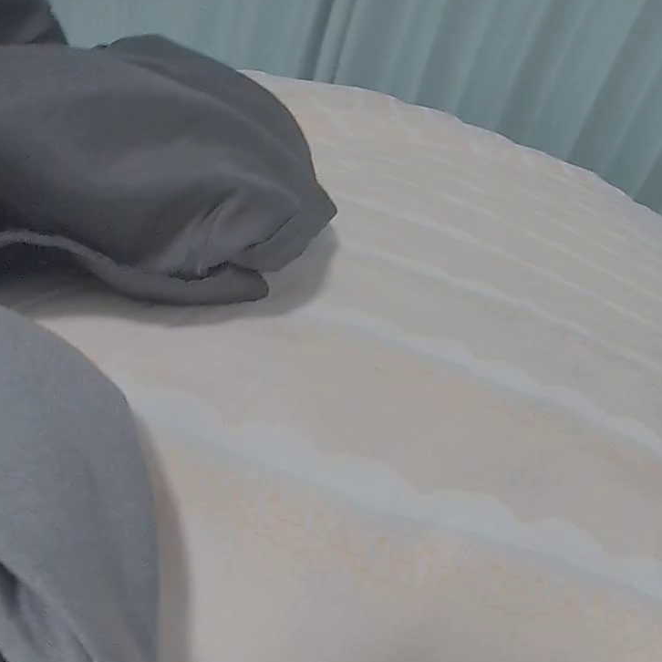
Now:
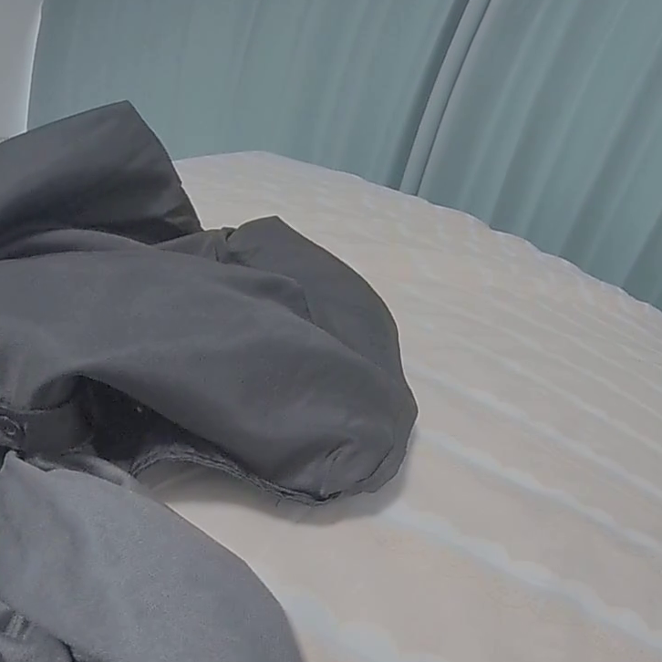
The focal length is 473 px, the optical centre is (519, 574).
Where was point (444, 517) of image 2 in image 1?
[378, 315]
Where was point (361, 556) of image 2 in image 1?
[262, 354]
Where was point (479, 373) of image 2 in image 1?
[412, 201]
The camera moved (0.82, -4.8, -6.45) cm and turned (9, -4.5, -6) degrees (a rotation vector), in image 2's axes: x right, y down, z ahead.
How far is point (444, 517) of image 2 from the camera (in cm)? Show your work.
Match in image 1: (378, 315)
Lens distortion: too large to triangulate
Depth by eye ≈ 25.0 cm
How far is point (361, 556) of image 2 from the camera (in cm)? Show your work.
Match in image 1: (262, 354)
Lens distortion: too large to triangulate
Depth by eye ≈ 21.3 cm
